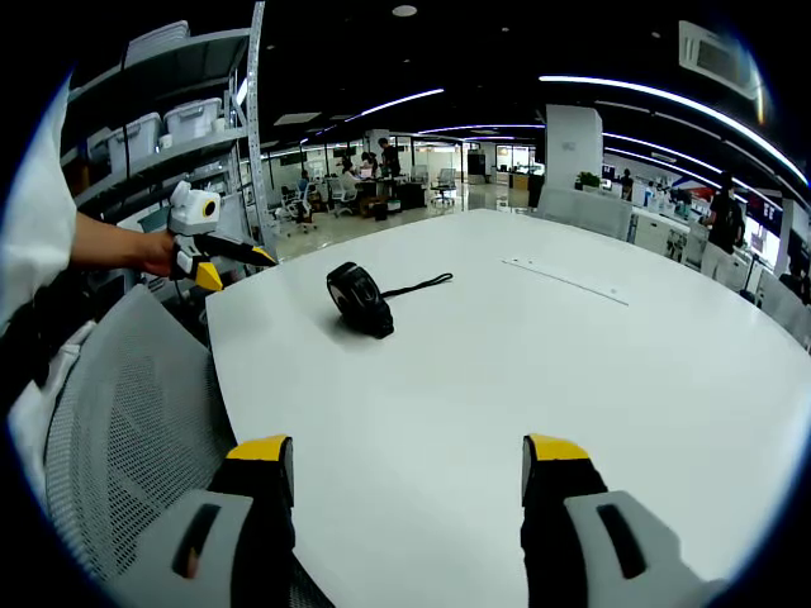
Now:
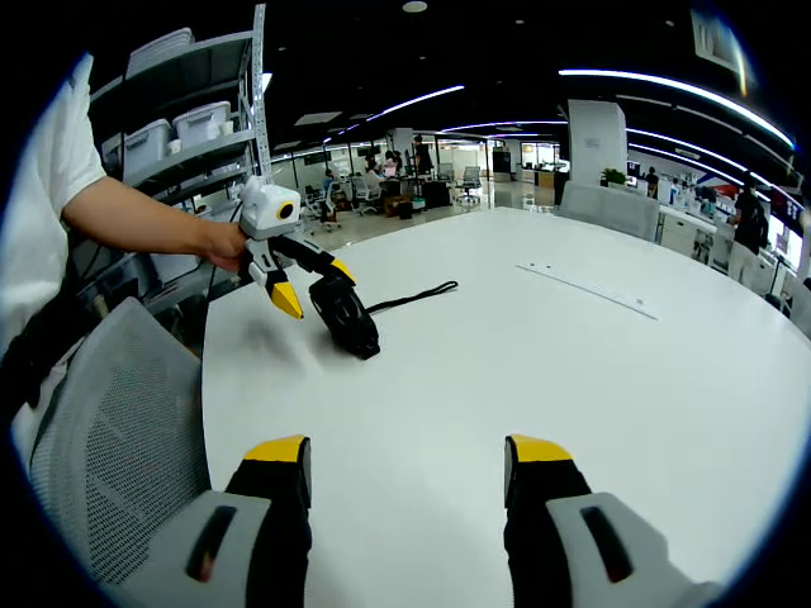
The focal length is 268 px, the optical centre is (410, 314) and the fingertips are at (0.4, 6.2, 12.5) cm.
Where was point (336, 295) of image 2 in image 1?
[357, 279]
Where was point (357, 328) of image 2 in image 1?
[374, 312]
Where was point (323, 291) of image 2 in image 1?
[344, 277]
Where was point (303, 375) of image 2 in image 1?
[323, 354]
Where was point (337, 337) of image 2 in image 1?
[351, 321]
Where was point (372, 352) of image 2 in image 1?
[387, 333]
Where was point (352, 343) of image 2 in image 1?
[369, 325]
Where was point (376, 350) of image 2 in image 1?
[391, 330]
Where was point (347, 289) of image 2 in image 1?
[366, 274]
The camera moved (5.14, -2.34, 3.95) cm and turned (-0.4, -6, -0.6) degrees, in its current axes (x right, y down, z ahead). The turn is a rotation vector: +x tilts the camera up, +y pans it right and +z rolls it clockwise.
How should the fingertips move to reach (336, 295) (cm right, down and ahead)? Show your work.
Same point in image 1: (357, 279)
Lens distortion: small
With the camera's turn undone = (357, 279) rotated by (0.4, 6, 0.6) degrees = (386, 277)
Disparity in x = 386 − 336 = 50 px
Pixels from centre = 386 − 410 = -24 px
Depth = (focal length × move right − pixels from centre × move ahead) / disparity = (268 × 5.14 − (-24) × 3.95) / 50 = (1377.52 − (-94.8)) / 50 = 1472.32 / 50 = 29.4 cm
Right of the camera ≈ -8.3 cm
Down from the camera ≈ -2.1 cm
Offset = (right, down, depth) − fingertips = (-8.3, -2.1, 29.4) − (0.4, 6.2, 12.5) = (-8.7, -8.3, 16.9) cm
Between the fingers? no
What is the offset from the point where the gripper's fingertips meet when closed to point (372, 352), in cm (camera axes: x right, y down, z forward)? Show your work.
Same point in image 1: (387, 333)
Lens distortion: small
With the camera's turn undone = (387, 333) rotated by (0.4, 6, 0.6) degrees = (415, 331)
Disparity in x = 415 − 372 = 43 px
Pixels from centre = 415 − 410 = 5 px
Depth = (focal length × move right − pixels from centre × move ahead) / disparity = (268 × 5.14 − 5 × 3.95) / 43 = (1377.52 − 19.75) / 43 = 1357.77 / 43 = 31.6 cm
Right of the camera = (x − centre x) × depth / focal length = (372 − 410) × 31.6 / 268 = -4.5 cm
Down from the camera = (y − centre y) × depth / focal length = (352 − 314) × 31.6 / 268 = 4.5 cm
Offset = (right, down, depth) − fingertips = (-4.5, 4.5, 31.6) − (0.4, 6.2, 12.5) = (-4.9, -1.7, 19.1) cm
Between the fingers? no
